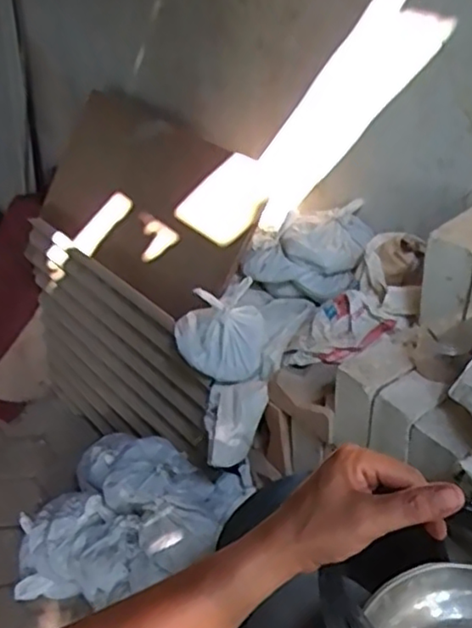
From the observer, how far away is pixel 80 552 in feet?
5.043

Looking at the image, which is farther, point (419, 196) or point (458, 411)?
point (419, 196)

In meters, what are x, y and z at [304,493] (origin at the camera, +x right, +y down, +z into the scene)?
(0.049, 0.127, 0.446)

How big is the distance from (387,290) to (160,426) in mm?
800

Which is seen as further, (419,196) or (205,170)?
(205,170)

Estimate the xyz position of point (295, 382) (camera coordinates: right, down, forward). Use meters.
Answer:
(0.126, 0.145, 1.346)

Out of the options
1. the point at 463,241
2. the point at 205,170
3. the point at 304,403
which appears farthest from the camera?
the point at 205,170

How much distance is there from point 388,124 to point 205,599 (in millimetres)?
1240

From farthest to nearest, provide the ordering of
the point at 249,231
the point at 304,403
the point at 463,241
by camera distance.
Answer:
the point at 249,231 > the point at 304,403 > the point at 463,241

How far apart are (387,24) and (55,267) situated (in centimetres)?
115.5

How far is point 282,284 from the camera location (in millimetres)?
1583

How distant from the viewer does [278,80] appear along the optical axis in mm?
1711

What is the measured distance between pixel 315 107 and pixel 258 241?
1.163ft

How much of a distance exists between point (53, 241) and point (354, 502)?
1.706 m

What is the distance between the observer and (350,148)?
1.568 metres

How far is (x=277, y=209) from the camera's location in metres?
1.720

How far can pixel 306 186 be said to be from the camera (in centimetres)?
171.1

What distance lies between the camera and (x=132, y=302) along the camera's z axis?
5.715ft

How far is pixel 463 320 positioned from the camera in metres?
1.156

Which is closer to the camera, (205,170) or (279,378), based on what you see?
(279,378)

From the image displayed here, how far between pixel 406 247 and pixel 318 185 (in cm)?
35.9

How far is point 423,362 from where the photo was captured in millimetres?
1142

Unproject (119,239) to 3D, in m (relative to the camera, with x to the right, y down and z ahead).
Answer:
(-0.327, -0.206, 1.868)
